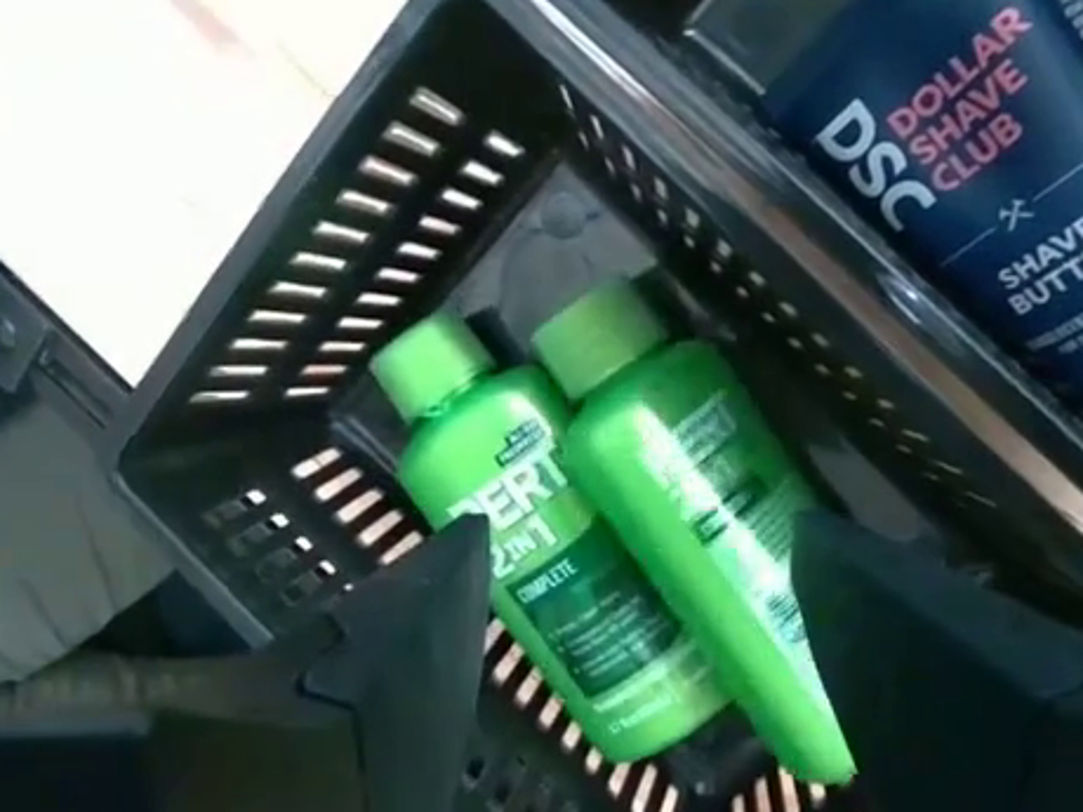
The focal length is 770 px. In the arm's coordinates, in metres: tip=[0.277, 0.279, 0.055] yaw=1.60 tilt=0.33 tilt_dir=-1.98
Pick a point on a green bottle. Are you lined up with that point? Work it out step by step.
Green bottle: pixel (622, 664)
Spot straight below the gripper: (682, 495)
Offset right in the picture ≈ -0.011 m
Offset up in the picture ≈ -0.036 m
Picture right, in the arm's axes = (cos(yaw), sin(yaw)) = (cos(1.60), sin(1.60)) = (-0.029, 1.000)
Picture up, in the arm's axes = (-sin(yaw), cos(yaw)) = (-1.000, -0.029)
Move = offset right × picture right + offset up × picture up = -0.011 × (-0.029, 1.000) + (-0.036) × (-1.000, -0.029) = (0.036, -0.010) m
Goal = tip + move = (0.277, 0.279) + (0.036, -0.010) = (0.313, 0.269) m
Distance to move = √(0.036² + (-0.010)²) = 0.037 m
Lined up (within 0.02 m)? 0.037 ≥ 0.02, so no
